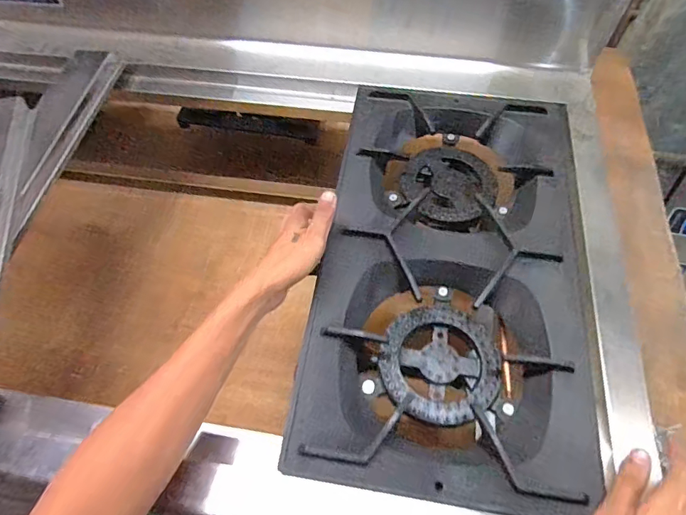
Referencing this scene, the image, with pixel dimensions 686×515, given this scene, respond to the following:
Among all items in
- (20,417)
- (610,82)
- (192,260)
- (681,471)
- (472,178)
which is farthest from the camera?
(610,82)

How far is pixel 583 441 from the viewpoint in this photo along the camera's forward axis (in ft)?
1.379

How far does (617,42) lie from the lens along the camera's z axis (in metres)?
1.141

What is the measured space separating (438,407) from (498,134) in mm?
390

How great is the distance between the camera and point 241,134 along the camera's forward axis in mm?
1019

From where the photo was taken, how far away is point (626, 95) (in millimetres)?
1046

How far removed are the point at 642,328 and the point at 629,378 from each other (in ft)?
1.402

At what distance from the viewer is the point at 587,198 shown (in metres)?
0.561

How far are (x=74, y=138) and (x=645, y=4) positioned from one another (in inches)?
47.76

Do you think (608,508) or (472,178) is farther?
(472,178)

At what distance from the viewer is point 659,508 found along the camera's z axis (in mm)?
356

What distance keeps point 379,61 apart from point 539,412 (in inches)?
34.61

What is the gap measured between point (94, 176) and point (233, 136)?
0.295 meters

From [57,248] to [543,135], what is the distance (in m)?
0.836

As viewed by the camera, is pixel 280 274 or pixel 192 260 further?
pixel 192 260

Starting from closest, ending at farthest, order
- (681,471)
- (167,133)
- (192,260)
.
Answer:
(681,471) → (192,260) → (167,133)

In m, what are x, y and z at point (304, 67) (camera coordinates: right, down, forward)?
(-0.085, -0.419, 1.002)

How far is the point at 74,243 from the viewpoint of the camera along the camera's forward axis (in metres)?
0.855

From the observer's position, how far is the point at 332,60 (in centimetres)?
102.6

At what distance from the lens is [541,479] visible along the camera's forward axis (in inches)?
15.80

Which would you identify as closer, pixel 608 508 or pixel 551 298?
pixel 608 508

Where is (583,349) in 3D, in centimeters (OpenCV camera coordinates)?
(24.7, 9.5, 46.6)

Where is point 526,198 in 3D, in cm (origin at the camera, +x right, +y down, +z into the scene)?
(23.4, -7.5, 58.0)
